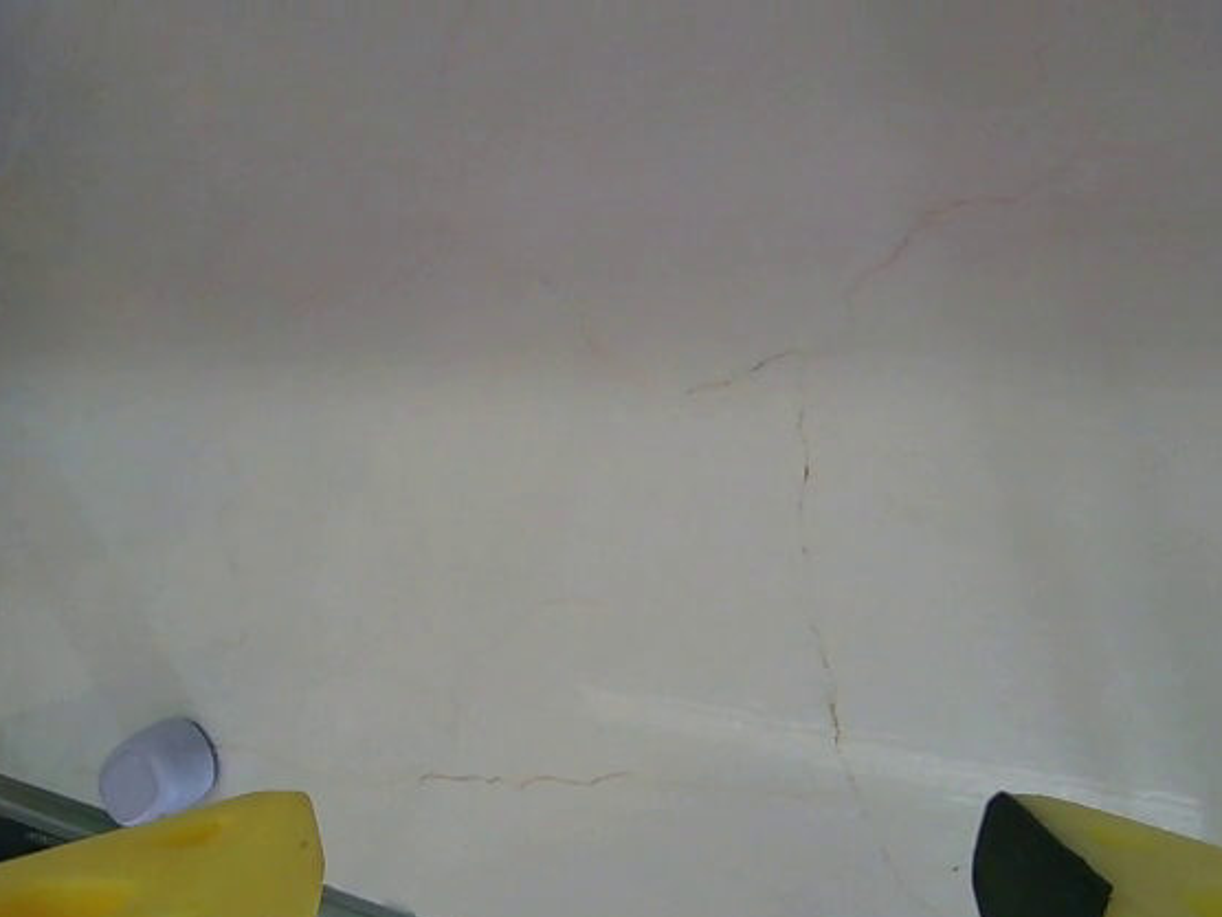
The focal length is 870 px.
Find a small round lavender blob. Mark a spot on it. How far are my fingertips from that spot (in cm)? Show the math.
Where the fingertips would meet: at (652, 836), depth: about 9.4 cm
Small round lavender blob: at (157, 766), depth: about 38.2 cm
Ahead = object depth - fingertip depth = 38.2 - 9.4 = 28.8 cm
Right of the fingertips: about -21.7 cm
Down from the fingertips: about 7.3 cm
Distance = sqrt(ahead^2 + right^2 + down^2) = sqrt(28.8^2 + (-21.7)^2 + 7.3^2) = 36.8 cm
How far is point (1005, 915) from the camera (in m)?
0.087
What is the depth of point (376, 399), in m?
0.319
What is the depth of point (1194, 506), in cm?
21.1
